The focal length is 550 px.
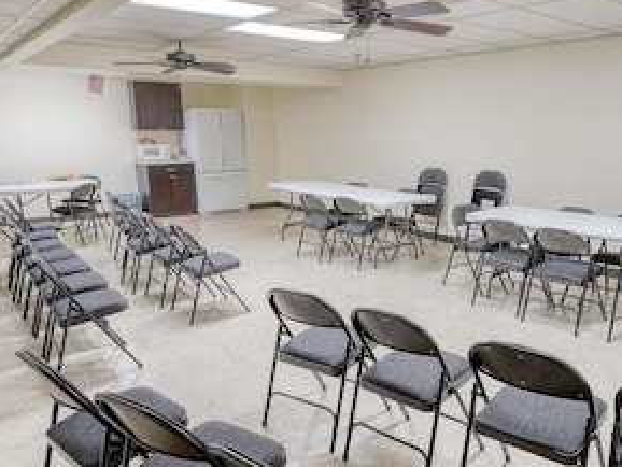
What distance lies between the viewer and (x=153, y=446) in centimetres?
171

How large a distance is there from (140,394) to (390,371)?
1060mm

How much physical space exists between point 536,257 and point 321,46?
345cm

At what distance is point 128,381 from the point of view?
3652mm

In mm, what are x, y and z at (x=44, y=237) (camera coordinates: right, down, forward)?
(-2493, 72, 5652)

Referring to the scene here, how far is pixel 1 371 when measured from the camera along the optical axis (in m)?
3.89

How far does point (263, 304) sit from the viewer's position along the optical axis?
5.01 meters

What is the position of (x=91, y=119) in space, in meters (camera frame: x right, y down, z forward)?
(-3.52, -1.83, 9.81)

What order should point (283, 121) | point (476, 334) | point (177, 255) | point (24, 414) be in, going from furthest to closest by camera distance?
point (283, 121), point (177, 255), point (476, 334), point (24, 414)

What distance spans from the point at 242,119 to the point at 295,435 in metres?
8.43

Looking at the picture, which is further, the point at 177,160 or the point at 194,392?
the point at 177,160

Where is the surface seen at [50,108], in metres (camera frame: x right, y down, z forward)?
(-4.02, -1.92, 9.49)

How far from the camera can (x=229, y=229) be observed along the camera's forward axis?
892cm

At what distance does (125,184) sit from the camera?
10.2 m

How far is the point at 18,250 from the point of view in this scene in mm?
5238

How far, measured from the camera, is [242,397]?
3.31 meters

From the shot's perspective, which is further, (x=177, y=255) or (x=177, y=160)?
(x=177, y=160)

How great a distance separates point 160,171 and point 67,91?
1.81m

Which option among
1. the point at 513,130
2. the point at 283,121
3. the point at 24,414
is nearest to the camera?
the point at 24,414

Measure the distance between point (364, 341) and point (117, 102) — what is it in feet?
28.3

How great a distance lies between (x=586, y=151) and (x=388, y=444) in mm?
4488

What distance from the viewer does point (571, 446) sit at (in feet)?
5.89
